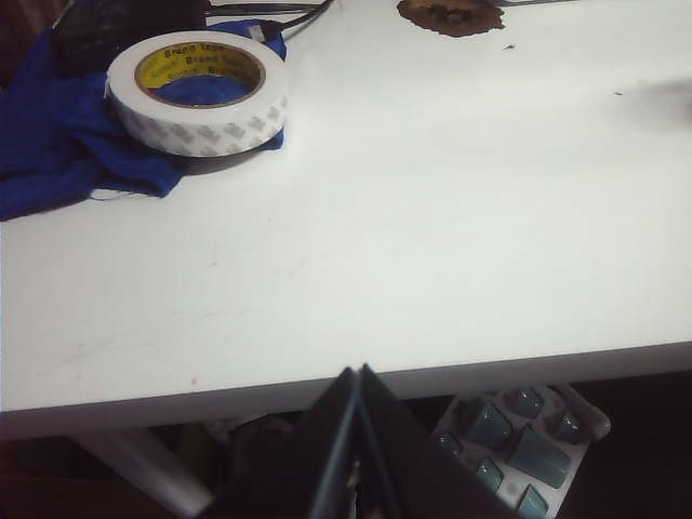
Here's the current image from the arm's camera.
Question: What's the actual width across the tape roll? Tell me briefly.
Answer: Looks like 11.0 centimeters.

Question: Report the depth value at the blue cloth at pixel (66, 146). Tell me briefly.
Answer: Somewhere near 33.6 centimeters.

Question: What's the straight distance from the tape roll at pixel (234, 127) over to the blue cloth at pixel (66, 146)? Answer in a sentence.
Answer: It comes to 12.4 centimeters.

